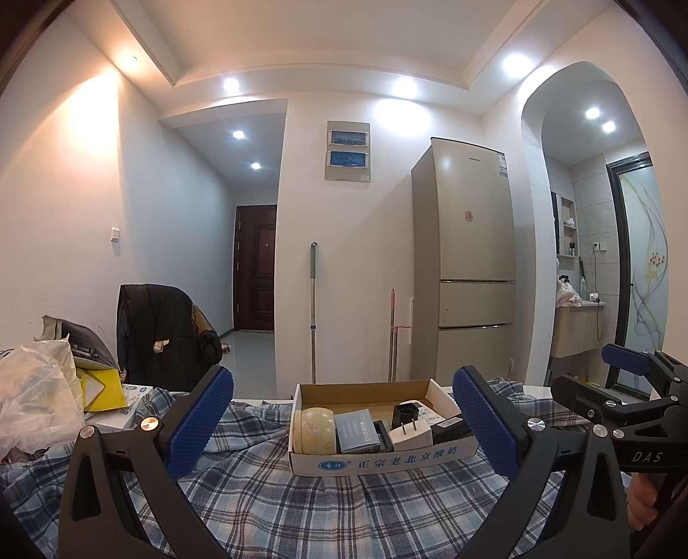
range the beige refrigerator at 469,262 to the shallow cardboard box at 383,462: 128.4 centimetres
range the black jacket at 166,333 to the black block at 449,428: 143.6 centimetres
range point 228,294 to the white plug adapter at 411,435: 432.8 centimetres
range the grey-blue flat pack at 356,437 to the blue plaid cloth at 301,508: 11.3 centimetres
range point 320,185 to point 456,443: 177.4 centimetres
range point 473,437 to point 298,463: 21.6 centimetres
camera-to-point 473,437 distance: 26.8 centimetres
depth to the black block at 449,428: 27.4 centimetres
